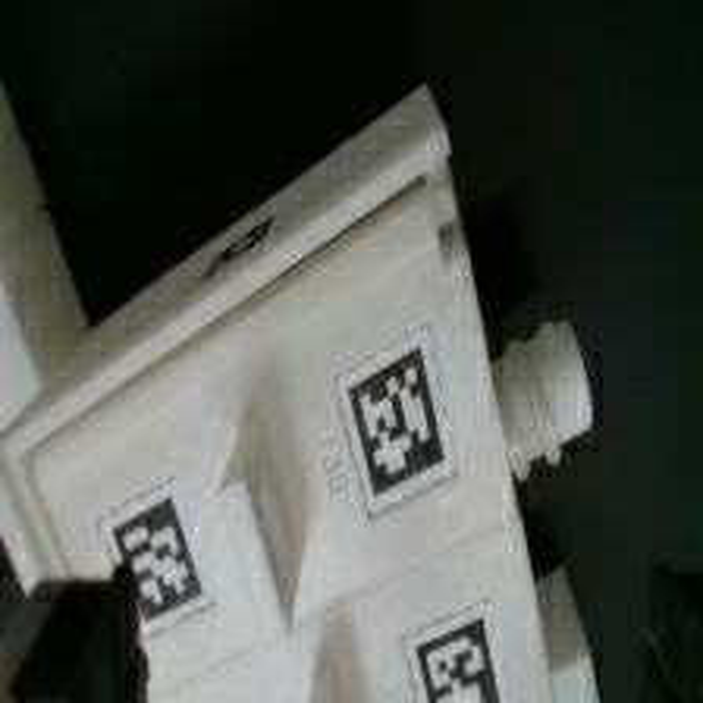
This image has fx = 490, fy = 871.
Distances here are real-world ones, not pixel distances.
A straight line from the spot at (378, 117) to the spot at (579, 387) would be 0.08 m long.
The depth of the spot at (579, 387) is 0.14 m.
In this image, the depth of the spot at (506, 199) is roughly 0.17 m.
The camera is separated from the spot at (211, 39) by 0.17 m.
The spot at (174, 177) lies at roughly 0.18 m from the camera.
